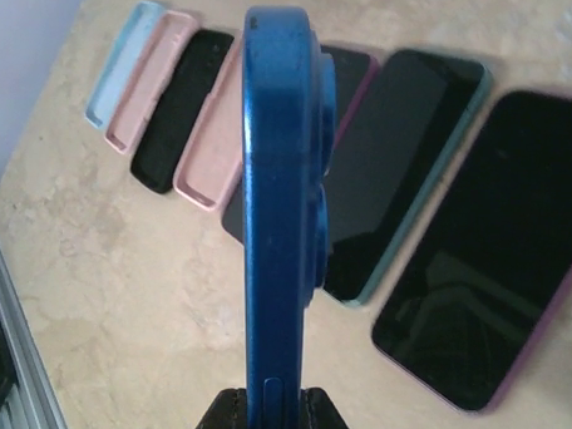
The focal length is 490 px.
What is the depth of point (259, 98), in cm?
5.5
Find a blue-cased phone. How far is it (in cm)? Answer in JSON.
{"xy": [287, 74], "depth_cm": 5.4}
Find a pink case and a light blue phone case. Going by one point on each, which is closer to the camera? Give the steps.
Pink case: at (176, 26), depth ≈ 50.8 cm
Light blue phone case: at (134, 35), depth ≈ 56.9 cm
Depths: 50.8 < 56.9
Answer: pink case
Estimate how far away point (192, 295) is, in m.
0.378
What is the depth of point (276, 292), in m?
0.063
